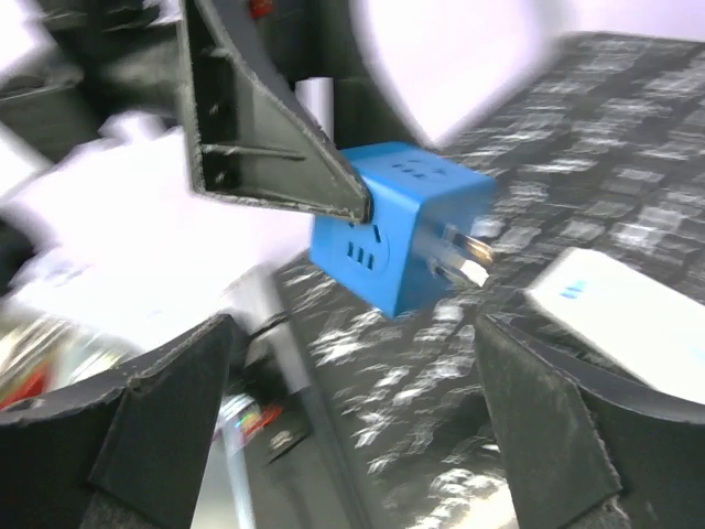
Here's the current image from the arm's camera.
For an arm entering from the right edge of the camera's view, which of the blue plug located at (388, 259) or the white power strip located at (644, 325) is first in line?
The white power strip.
Which way should the gripper drift, left or right, to bump into the white power strip located at (644, 325)?
Right.
